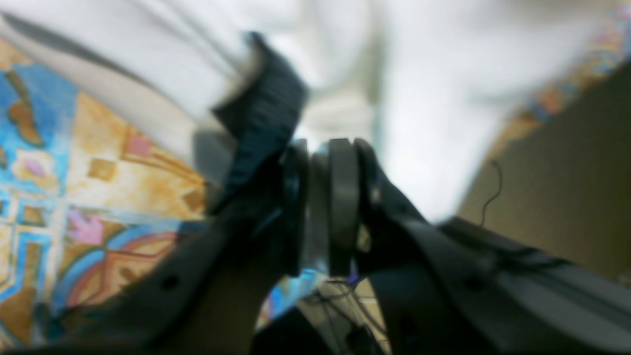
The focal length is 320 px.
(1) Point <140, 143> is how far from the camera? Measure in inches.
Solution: 5.0in
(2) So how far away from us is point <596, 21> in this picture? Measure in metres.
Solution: 0.177m
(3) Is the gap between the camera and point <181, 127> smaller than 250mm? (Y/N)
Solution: Y
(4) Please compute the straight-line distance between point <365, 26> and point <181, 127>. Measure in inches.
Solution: 3.5in
